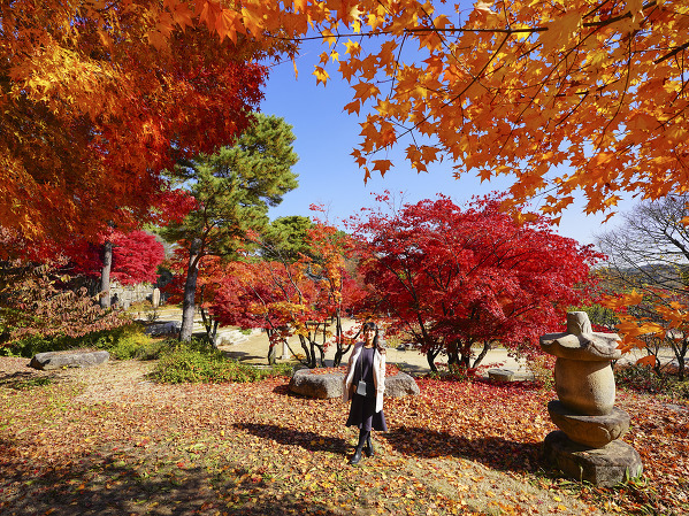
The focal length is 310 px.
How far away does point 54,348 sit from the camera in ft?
38.4

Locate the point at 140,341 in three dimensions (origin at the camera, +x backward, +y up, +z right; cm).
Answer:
(-1323, -349, -840)

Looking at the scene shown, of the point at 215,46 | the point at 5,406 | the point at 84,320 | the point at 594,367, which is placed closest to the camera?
the point at 594,367

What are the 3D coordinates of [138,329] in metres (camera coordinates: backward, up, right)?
(-14.18, -3.18, -9.10)

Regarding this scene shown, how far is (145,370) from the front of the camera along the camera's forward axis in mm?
9486

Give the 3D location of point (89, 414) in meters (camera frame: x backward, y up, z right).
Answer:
(-5.78, -2.82, -4.58)

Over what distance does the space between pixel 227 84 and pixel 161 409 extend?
5.88 meters

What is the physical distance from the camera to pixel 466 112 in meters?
2.54

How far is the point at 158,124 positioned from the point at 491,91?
12.3 ft

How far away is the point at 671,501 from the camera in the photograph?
3.11 meters

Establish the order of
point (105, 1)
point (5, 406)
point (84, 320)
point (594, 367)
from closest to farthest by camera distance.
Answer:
1. point (105, 1)
2. point (594, 367)
3. point (5, 406)
4. point (84, 320)

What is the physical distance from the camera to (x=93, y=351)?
1124cm

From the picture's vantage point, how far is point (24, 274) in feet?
21.3

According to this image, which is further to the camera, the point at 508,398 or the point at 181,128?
the point at 508,398

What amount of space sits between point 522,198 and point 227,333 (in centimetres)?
2050

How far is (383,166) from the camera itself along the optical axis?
2.62 m

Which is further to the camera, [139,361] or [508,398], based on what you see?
[139,361]

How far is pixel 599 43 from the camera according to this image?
205cm

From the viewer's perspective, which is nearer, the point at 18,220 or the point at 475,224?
the point at 18,220

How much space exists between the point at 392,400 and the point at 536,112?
18.6ft

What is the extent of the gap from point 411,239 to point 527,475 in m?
5.12

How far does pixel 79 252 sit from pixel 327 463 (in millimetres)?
13768

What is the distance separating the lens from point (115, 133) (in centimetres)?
363
